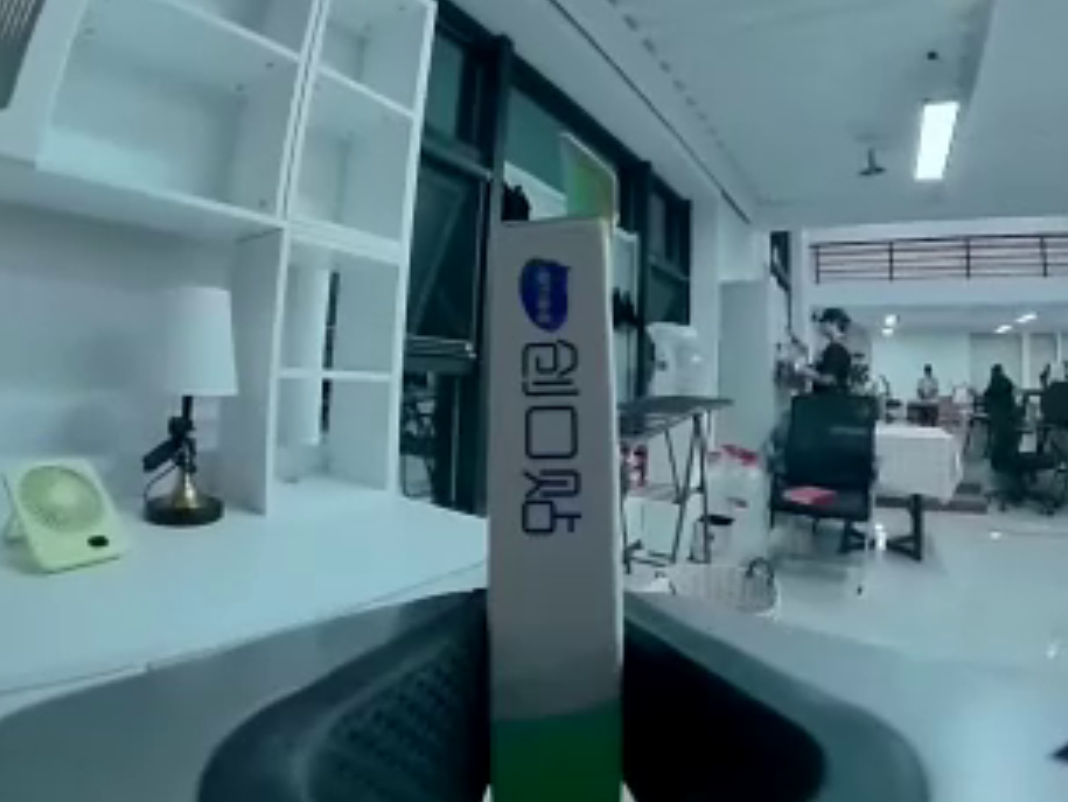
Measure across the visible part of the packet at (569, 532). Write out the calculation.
True size ≈ 2.4 cm
Edges: (488, 532), (621, 532)
Apparent size = 621 − 488 = 133 px
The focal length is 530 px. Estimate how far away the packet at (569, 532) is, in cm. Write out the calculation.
Distance = focal length × true size ÷ apparent size = 530 × 2.4 ÷ 133 = 9.6 cm
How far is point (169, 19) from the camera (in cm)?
71.2
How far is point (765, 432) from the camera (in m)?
3.76
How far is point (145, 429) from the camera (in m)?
0.91
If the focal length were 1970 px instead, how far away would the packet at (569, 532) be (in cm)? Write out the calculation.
Distance = focal length × true size ÷ apparent size = 1970 × 2.4 ÷ 133 = 35.5 cm
